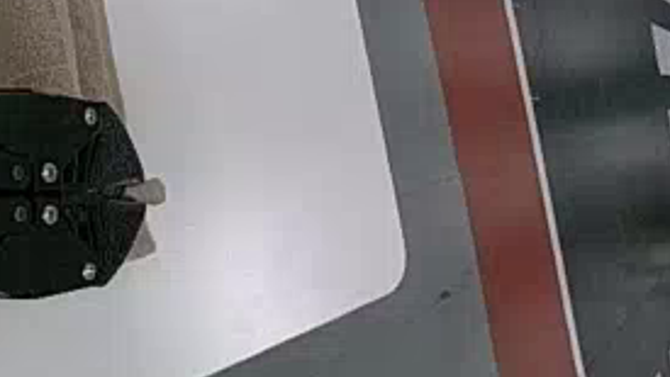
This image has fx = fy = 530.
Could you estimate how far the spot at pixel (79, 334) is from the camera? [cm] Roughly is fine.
28 centimeters
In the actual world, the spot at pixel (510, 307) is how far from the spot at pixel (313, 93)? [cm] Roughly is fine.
221 centimeters
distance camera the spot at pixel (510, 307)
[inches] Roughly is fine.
94 inches
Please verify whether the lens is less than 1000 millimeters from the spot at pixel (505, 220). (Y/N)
N
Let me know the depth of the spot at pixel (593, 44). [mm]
3977 millimeters
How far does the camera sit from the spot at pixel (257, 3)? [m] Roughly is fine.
0.41 meters
